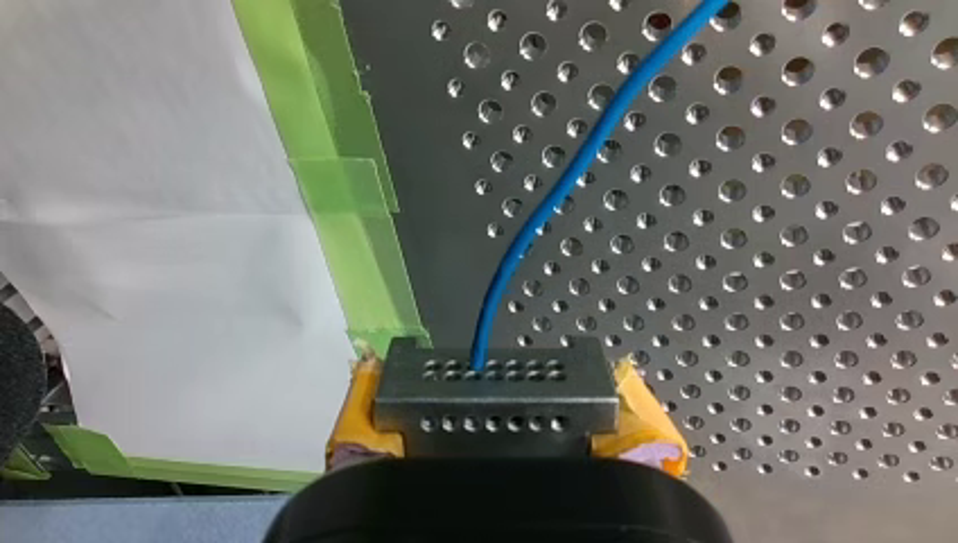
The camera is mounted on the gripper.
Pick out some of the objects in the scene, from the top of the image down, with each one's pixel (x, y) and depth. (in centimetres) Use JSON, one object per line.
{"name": "green tape", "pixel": [324, 118], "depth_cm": 26.9}
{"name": "white paper sheet", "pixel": [152, 216], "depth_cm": 34.1}
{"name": "black round object", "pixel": [23, 381], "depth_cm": 43.3}
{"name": "green tape", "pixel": [89, 451], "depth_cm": 51.9}
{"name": "black round object", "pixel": [394, 501], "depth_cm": 10.1}

